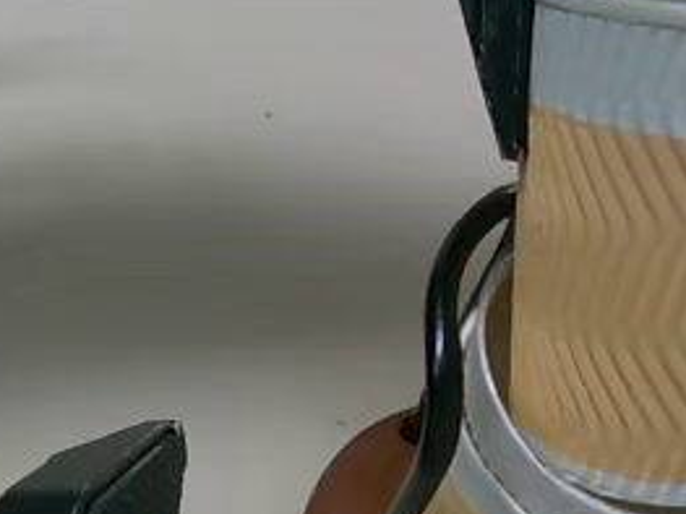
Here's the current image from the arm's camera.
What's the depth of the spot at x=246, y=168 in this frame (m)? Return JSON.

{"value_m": 0.360}

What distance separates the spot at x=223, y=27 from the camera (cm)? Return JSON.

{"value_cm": 39.7}

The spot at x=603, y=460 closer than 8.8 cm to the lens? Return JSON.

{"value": false}

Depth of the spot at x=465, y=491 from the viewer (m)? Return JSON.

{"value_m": 0.207}

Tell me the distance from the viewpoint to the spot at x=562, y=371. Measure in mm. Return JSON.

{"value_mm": 177}

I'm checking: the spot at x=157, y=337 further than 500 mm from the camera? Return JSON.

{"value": false}

